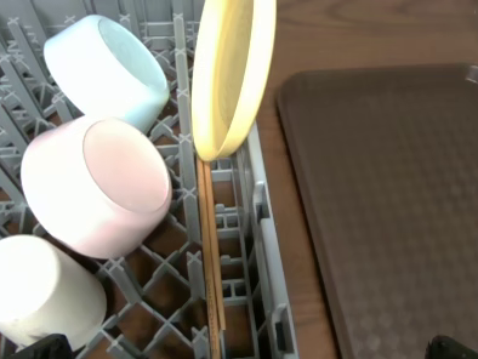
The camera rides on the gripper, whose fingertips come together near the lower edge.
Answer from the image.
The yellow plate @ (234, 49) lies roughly 34.2 cm from the fingertips.
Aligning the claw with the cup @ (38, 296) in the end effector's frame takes 12.7 cm to the left and 7.8 cm down.
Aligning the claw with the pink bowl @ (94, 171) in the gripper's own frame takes 10.6 cm to the left and 2.0 cm down.
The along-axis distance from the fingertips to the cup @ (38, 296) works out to 12.5 cm.
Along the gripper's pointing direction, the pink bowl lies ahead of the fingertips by 19.3 cm.
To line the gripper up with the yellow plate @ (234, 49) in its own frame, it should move 1.0 cm to the left and 5.2 cm up.
